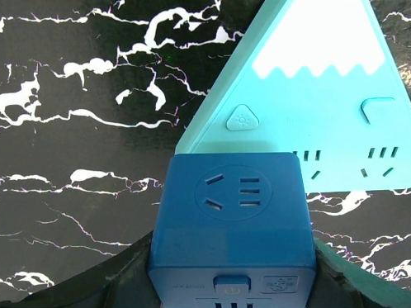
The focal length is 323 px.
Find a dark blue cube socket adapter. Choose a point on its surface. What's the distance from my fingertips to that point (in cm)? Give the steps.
Where the fingertips would meet: pixel (235, 243), depth ~ 14.9 cm
Dark blue cube socket adapter: pixel (232, 239), depth ~ 11.6 cm
Ahead = object depth - fingertip depth = 11.6 - 14.9 = -3.3 cm
Right of the fingertips ~ -0.1 cm
Down from the fingertips ~ -0.5 cm
Total distance = sqrt(ahead**2 + right**2 + down**2) = sqrt((-3.3)**2 + (-0.1)**2 + (-0.5)**2) = 3.3 cm
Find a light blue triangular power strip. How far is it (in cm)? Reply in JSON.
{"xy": [321, 124], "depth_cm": 16.0}
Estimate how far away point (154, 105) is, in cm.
19.3
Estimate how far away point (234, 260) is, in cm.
11.2
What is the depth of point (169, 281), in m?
0.117
